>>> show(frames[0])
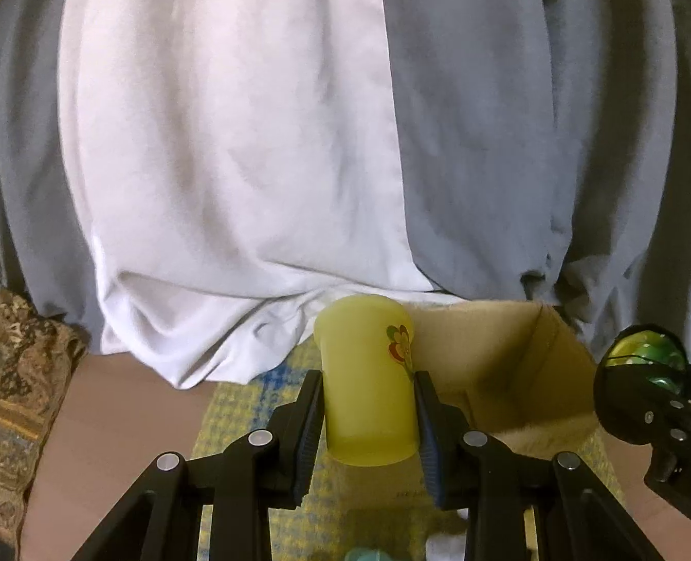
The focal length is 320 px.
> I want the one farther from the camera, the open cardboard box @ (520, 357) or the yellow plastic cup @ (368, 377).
The open cardboard box.
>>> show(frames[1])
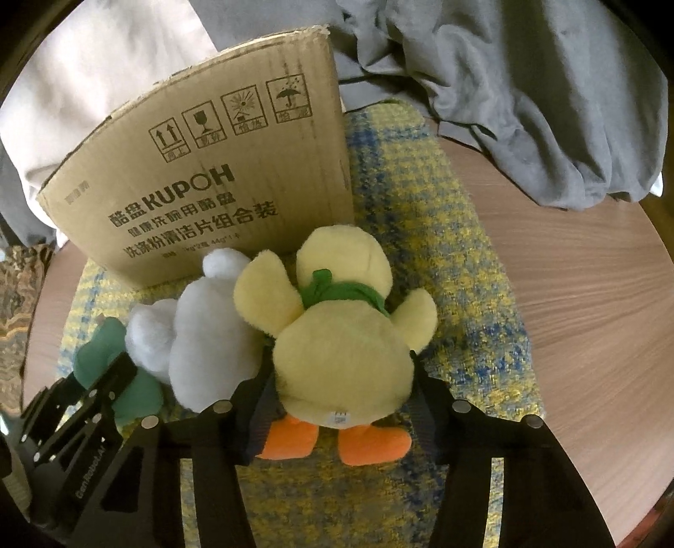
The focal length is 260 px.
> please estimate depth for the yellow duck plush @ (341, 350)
9.7 cm.
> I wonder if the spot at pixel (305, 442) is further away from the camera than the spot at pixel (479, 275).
No.
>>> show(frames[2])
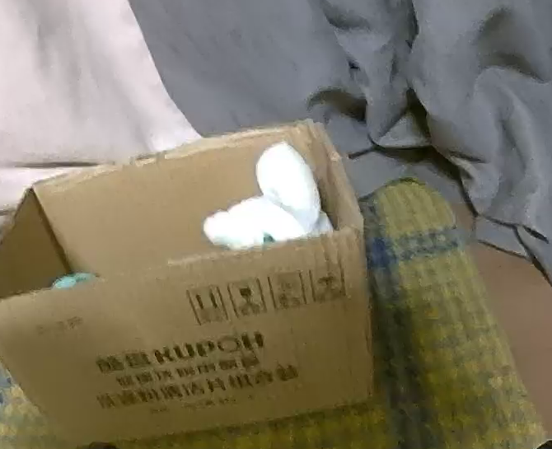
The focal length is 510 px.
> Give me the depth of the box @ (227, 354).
28.8 cm.
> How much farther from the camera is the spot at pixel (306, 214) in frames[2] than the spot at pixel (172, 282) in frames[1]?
11.6 cm.
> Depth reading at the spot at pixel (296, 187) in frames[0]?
31.8 cm.
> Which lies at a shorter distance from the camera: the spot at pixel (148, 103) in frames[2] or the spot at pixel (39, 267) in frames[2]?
The spot at pixel (39, 267) in frames[2].
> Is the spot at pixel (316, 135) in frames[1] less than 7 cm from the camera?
No.
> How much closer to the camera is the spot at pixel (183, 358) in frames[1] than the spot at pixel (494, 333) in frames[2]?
24.8 cm.
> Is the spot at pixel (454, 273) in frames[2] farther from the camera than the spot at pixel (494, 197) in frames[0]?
Yes.
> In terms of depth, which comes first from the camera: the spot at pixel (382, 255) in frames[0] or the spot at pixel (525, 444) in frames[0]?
The spot at pixel (525, 444) in frames[0].
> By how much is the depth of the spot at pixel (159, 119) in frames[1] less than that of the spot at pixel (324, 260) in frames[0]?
30.5 cm.
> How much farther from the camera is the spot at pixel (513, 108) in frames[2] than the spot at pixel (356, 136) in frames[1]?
13.9 cm.
